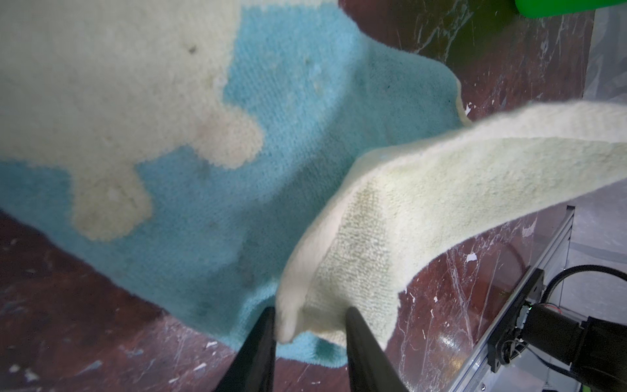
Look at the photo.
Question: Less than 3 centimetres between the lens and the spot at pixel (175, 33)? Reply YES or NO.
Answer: NO.

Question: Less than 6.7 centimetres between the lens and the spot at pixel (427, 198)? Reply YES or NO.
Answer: NO.

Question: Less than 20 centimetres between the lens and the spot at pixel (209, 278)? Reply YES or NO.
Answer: YES.

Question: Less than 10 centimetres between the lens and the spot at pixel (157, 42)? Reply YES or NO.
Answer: YES.

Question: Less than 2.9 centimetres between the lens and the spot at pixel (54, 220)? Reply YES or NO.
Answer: NO.

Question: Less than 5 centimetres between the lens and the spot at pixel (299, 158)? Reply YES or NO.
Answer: NO.

